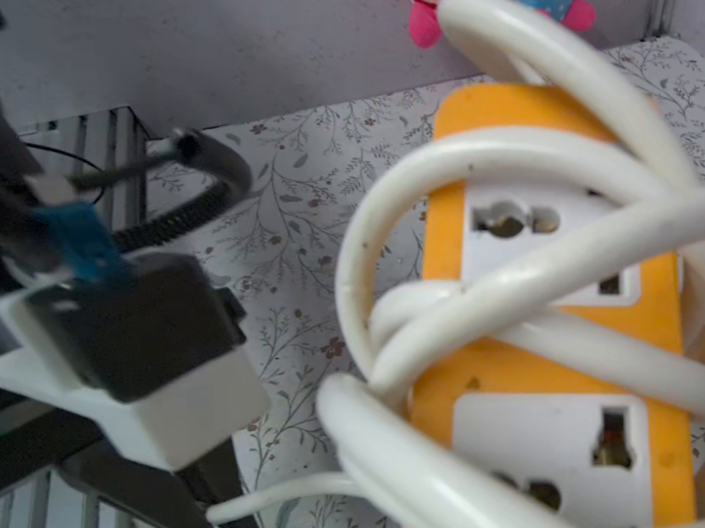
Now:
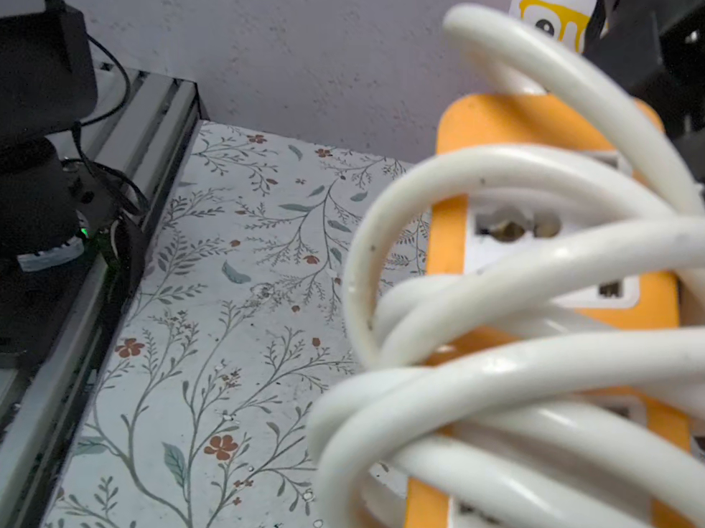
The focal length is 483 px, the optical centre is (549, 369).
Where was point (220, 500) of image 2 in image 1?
[260, 460]
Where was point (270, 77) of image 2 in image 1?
[186, 71]
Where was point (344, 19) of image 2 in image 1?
out of view
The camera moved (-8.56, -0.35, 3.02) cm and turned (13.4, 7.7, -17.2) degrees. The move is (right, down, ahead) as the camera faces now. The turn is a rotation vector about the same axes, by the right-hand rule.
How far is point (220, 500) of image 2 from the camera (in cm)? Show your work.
In image 1: (260, 460)
Lens distortion: small, but non-square pixels can throw off triangulation
Depth ≈ 26.1 cm
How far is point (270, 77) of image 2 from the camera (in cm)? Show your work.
In image 1: (186, 71)
Lens distortion: small, but non-square pixels can throw off triangulation
Depth ≈ 56.1 cm
